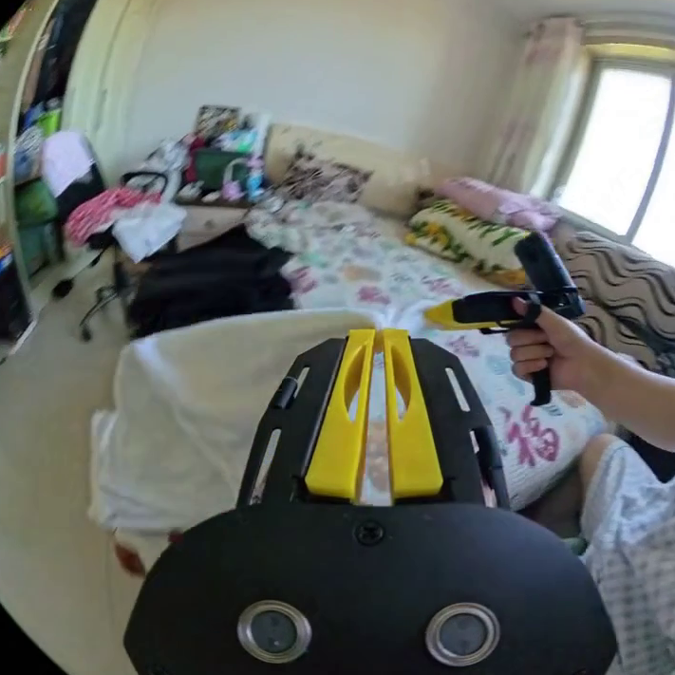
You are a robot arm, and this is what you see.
the surface at 395,265 distance to camera: 121.8 centimeters.
the surface at 363,183 z-depth: 182.7 centimeters.
farther item, the surface at 511,419 vs the surface at 379,305: The surface at 379,305.
the surface at 395,265 to the surface at 583,404 straight line: 97.9 centimeters.
